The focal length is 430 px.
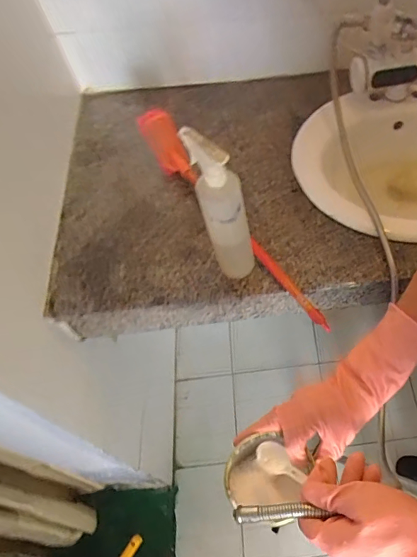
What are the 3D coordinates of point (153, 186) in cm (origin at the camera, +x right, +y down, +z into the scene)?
(-8.7, -16.7, 96.0)

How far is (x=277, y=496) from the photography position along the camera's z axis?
17.80 inches

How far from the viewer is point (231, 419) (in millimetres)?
1439

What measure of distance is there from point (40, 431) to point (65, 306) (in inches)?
8.83

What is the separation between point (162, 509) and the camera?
4.090 feet

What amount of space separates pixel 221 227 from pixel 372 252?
279 millimetres

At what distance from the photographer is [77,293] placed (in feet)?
2.712

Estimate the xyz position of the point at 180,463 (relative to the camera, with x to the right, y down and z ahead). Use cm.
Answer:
(-8.0, 61.7, 136.5)

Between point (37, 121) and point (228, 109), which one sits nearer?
point (228, 109)

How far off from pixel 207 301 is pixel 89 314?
0.671 ft

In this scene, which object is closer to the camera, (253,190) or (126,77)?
(253,190)

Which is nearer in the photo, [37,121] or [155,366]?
[37,121]

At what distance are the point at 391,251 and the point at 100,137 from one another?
0.696 meters

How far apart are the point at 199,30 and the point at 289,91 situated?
238 mm

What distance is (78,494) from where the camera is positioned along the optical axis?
124.6 cm

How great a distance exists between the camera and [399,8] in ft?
2.700

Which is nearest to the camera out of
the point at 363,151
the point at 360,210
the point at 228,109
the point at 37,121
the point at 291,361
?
the point at 360,210

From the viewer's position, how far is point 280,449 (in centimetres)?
43.6

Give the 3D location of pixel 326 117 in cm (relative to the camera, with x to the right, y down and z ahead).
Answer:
(27.1, -33.5, 96.8)

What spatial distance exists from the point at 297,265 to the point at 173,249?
9.18 inches

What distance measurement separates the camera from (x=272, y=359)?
4.772 ft

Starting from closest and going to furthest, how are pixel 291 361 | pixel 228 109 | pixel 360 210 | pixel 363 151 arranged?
pixel 360 210 → pixel 363 151 → pixel 228 109 → pixel 291 361

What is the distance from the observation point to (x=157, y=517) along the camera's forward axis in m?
1.242
